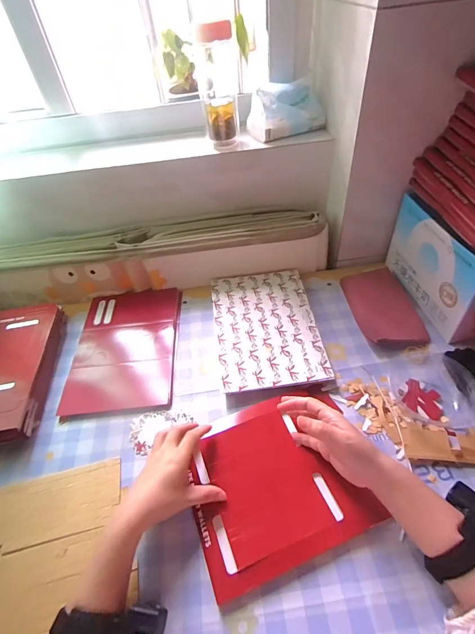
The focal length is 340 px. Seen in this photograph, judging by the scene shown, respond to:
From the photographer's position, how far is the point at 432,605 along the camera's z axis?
0.35 m

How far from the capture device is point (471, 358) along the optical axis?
518 mm

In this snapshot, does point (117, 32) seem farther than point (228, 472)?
Yes

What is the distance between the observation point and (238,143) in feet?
2.14

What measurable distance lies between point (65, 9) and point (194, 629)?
1.01 m

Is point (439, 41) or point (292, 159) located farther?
point (292, 159)

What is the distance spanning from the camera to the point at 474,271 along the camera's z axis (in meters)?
0.47

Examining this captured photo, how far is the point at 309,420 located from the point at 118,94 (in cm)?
85.3

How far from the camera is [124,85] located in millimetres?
808

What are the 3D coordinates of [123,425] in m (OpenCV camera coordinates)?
(-0.171, 0.162, 0.510)

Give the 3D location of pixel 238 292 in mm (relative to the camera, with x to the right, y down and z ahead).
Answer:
(2, -48, 661)

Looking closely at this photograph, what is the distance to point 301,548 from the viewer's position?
386 mm

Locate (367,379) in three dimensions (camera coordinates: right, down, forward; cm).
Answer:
(20.2, 9.7, 52.9)

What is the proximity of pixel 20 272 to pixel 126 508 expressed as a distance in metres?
0.51

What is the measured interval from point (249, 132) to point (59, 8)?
433 mm

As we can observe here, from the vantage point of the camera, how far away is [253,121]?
64.2 cm

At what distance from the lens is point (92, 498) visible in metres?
0.44

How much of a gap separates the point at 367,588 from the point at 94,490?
343 mm

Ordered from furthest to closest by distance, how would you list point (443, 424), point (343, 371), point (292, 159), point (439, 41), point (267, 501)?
point (292, 159), point (439, 41), point (343, 371), point (443, 424), point (267, 501)

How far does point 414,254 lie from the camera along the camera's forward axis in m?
0.60

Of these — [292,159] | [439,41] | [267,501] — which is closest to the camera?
[267,501]

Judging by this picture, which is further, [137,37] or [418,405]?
[137,37]

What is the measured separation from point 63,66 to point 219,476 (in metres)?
0.82
